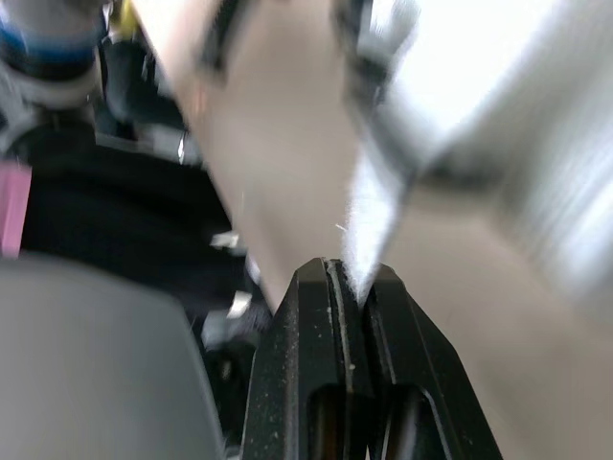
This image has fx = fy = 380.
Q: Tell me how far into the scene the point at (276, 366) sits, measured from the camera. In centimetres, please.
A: 6.0cm, roughly.
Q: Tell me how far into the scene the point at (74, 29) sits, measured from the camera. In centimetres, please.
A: 21.0cm, roughly.
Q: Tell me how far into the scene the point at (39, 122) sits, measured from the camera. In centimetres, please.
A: 26.0cm, roughly.
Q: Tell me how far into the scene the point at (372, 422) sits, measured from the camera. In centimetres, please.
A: 6.0cm, roughly.
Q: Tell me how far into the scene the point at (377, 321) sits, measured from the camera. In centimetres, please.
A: 6.5cm, roughly.
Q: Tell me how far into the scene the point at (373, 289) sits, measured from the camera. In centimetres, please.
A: 7.0cm, roughly.
